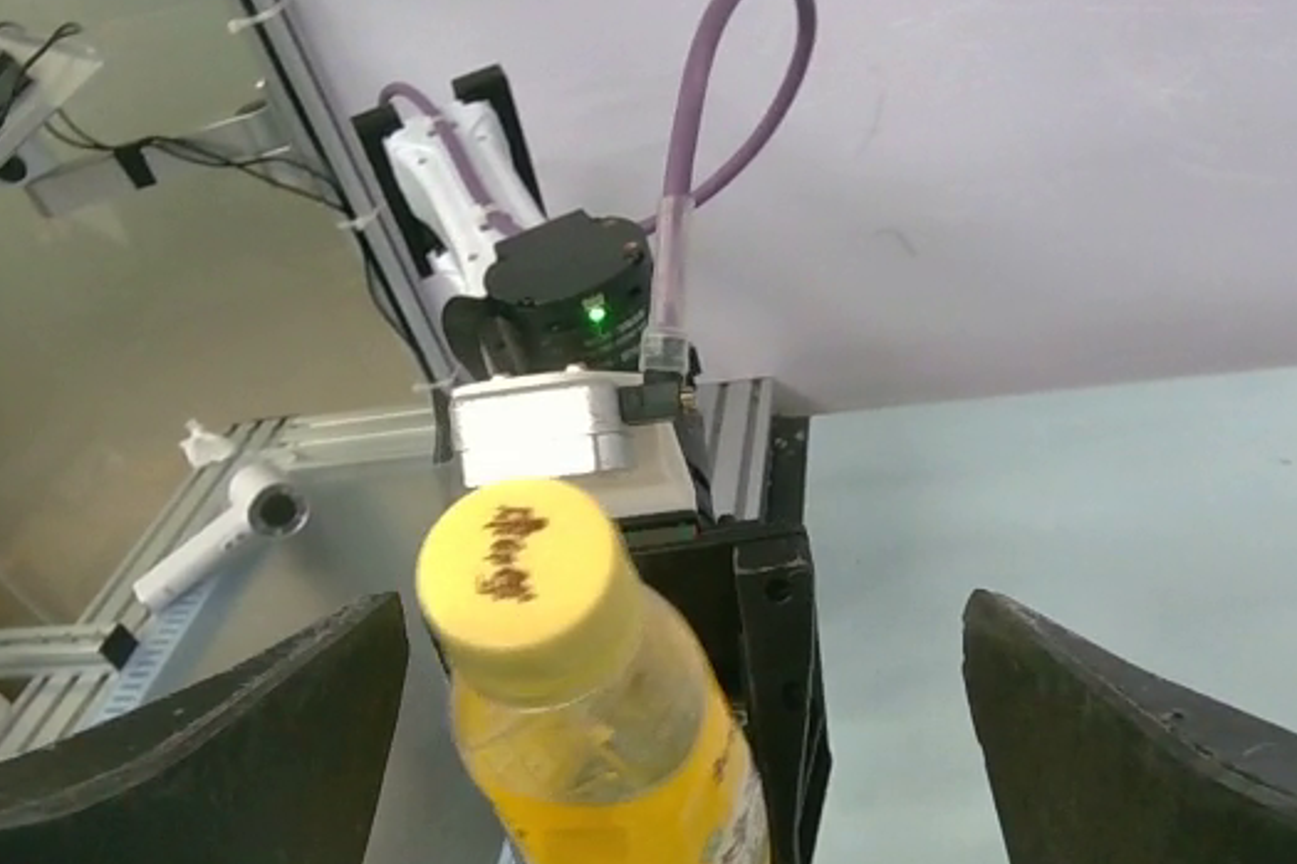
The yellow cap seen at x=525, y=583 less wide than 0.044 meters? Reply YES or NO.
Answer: YES
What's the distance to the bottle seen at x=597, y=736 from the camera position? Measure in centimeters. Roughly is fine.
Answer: roughly 16 centimeters
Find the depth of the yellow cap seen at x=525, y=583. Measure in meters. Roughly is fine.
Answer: roughly 0.14 meters
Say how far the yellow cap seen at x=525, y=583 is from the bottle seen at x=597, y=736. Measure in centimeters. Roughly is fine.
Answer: roughly 4 centimeters
